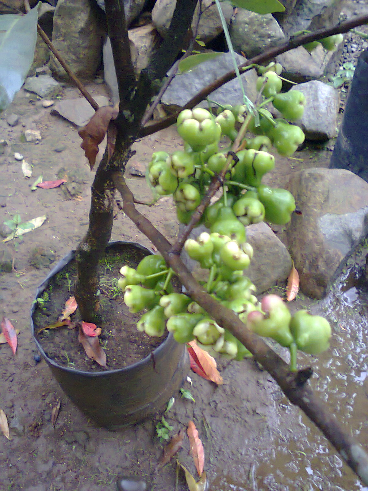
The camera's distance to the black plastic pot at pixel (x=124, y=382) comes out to 37.3 inches.
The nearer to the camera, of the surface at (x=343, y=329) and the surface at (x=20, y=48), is the surface at (x=20, y=48).
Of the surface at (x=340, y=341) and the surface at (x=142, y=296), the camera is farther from the surface at (x=340, y=341).
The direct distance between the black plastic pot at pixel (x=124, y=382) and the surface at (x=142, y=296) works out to 16.5 inches.
